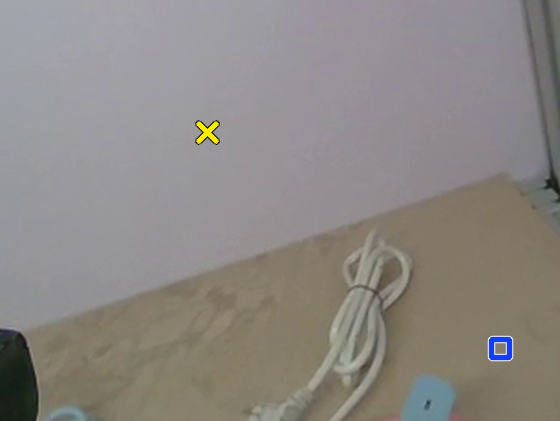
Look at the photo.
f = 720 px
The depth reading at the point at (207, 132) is 722 mm.
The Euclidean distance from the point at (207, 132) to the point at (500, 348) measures 345 mm.
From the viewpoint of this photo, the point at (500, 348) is 570 mm away.
